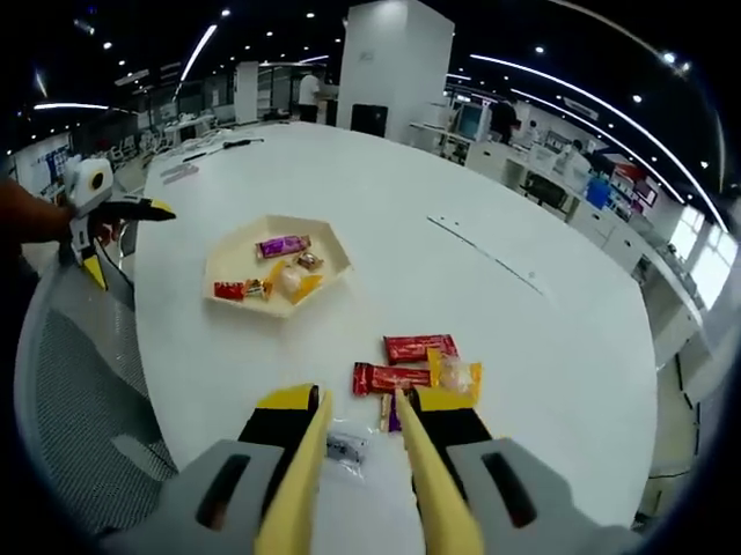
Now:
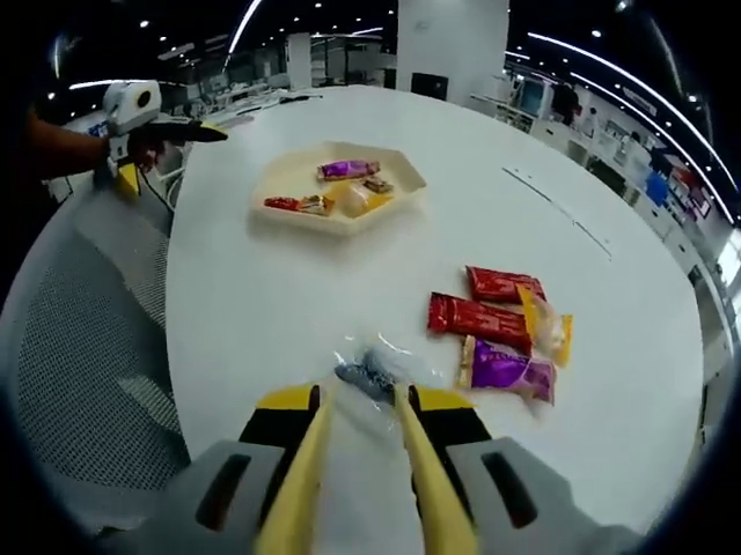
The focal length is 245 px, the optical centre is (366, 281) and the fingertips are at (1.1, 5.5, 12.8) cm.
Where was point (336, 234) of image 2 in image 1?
[276, 317]
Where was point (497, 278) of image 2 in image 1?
[409, 343]
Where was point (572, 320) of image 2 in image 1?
[481, 366]
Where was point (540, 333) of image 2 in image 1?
[446, 384]
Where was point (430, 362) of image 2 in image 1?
[357, 417]
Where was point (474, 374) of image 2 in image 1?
[391, 422]
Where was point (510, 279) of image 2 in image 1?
[420, 342]
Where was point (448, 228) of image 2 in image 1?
[371, 299]
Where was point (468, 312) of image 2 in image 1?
[383, 377]
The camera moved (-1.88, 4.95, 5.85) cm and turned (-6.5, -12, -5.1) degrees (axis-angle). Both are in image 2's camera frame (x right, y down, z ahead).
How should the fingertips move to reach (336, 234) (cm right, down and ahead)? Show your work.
Same point in image 1: (276, 317)
Lens distortion: small
With the camera's turn undone = (276, 317) rotated by (6.5, 12, 5.1) degrees = (330, 282)
Disparity in y = 282 - 234 = 48 px
Pixels from centre = 282 - 281 = 1 px
Depth = (focal length * move down - pixels from centre * move ahead) / disparity = (245 * 4.95 - 1 * 5.85) / 48 = (1212.75 - 5.85) / 48 = 1206.9 / 48 = 25.1 cm
Right of the camera ~ -3.2 cm
Down from the camera ~ -4.9 cm
From the fingertips = (right, down, depth) - fingertips = (-3.2, -4.9, 25.1) - (1.1, 5.5, 12.8) = (-4.3, -10.4, 12.3) cm
Between the fingers? no
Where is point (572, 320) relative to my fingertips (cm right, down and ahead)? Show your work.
Same point in image 1: (481, 366)
Lens distortion: too large to triangulate
Depth by eye ~ 16.8 cm
Right of the camera ~ 19.4 cm
Down from the camera ~ 3.8 cm
From the fingertips = (right, down, depth) - fingertips = (19.4, 3.8, 16.8) - (1.1, 5.5, 12.8) = (18.3, -1.7, 4.0) cm
Between the fingers? no
